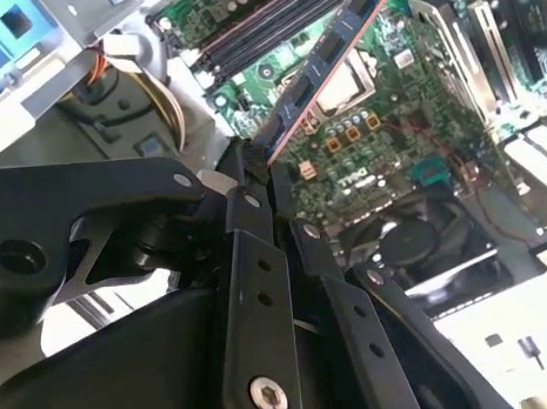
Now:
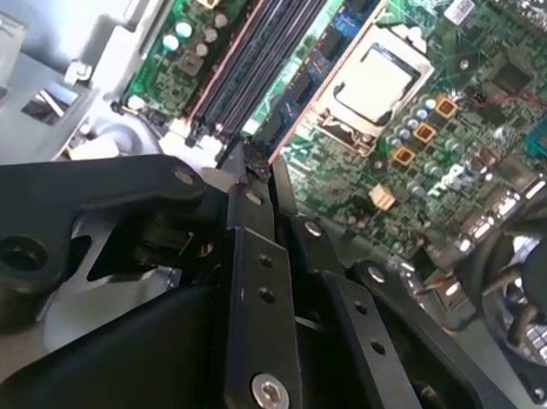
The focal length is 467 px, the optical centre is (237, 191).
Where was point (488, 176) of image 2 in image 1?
[381, 183]
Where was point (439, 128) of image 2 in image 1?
[363, 135]
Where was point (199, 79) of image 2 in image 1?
[219, 26]
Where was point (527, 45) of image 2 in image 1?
[435, 102]
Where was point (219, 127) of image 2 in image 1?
[217, 68]
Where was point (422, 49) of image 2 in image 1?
[373, 75]
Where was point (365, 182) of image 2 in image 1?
[299, 155]
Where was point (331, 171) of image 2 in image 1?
hidden
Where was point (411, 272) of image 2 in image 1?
hidden
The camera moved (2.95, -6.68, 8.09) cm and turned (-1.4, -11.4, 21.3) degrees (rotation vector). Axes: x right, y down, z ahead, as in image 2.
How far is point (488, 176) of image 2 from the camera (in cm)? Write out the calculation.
Same point in image 1: (381, 183)
Lens distortion: small
Without the rotation = (381, 183) rotated by (1.4, 11.4, -21.3) degrees = (473, 96)
Shift in y = 96 - 176 = -80 px
Pixels from centre = 96 - 191 = -95 px
Depth = (focal length * move down - pixels from centre * move ahead) / shift = (467 * (-6.68) - (-95) * 8.09) / (-80) = (-3119.56 - (-768.55)) / (-80) = -2351.01 / (-80) = 29.4 cm
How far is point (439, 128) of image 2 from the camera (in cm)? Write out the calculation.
Same point in image 1: (363, 135)
Lens distortion: small
Without the rotation = (363, 135) rotated by (1.4, 11.4, -21.3) degrees = (434, 56)
Shift in y = 56 - 128 = -72 px
Pixels from centre = 56 - 191 = -135 px
Depth = (focal length * move down - pixels from centre * move ahead) / shift = (467 * (-6.68) - (-135) * 8.09) / (-72) = (-3119.56 - (-1092.15)) / (-72) = -2027.41 / (-72) = 28.2 cm
